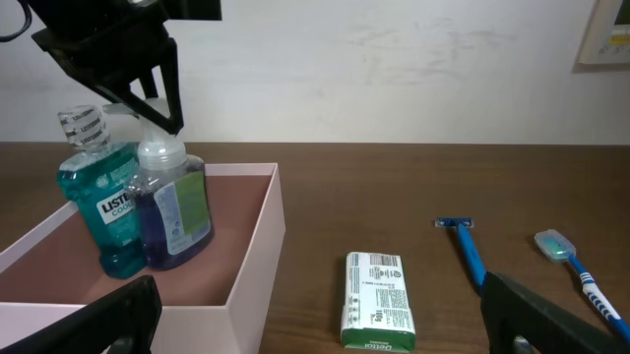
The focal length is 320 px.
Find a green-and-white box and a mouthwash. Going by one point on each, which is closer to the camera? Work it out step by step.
Green-and-white box: pixel (377, 320), depth ≈ 24.8 cm
Mouthwash: pixel (94, 175), depth ≈ 28.1 cm
Comparison: 24.8 < 28.1
Closer: green-and-white box
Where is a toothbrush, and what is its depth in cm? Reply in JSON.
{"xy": [556, 247], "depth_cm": 32.6}
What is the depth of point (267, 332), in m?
0.27
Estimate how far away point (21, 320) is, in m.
0.20
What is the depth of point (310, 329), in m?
0.28
